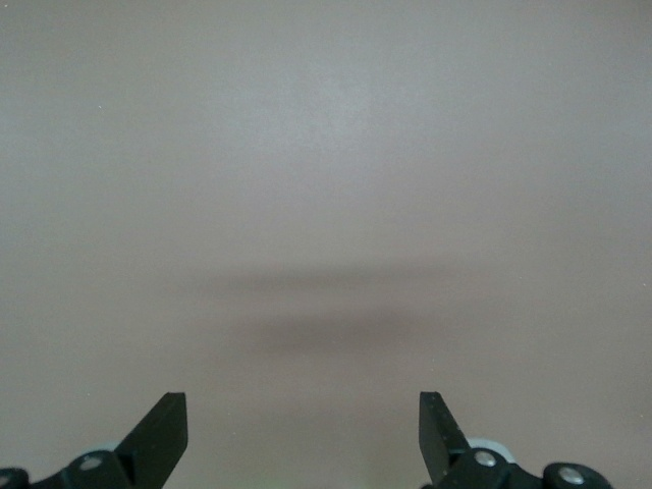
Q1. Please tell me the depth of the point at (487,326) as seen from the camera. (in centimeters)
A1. ~60.4 cm.

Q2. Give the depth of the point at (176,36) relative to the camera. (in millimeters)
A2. ~530 mm.

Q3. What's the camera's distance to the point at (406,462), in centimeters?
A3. ~64.5 cm.

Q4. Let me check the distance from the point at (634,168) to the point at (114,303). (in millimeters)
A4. ~790 mm.

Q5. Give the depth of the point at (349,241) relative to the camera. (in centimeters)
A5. ~58.0 cm.

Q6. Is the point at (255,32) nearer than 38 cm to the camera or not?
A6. No.

